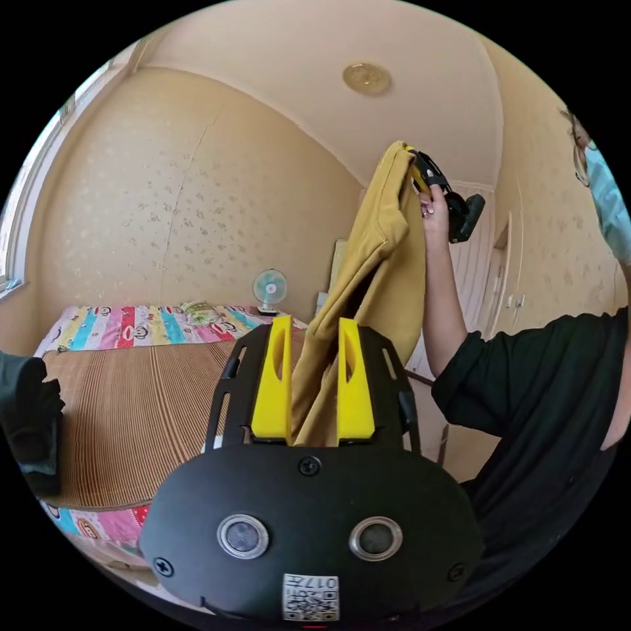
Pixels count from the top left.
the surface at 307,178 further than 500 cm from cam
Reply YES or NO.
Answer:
NO
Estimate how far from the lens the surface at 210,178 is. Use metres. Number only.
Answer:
1.552
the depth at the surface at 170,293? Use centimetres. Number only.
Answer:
173.8
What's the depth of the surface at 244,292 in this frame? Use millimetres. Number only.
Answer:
2479
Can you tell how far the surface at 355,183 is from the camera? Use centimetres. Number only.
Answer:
328.4
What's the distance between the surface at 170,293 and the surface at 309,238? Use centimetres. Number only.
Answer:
229.8
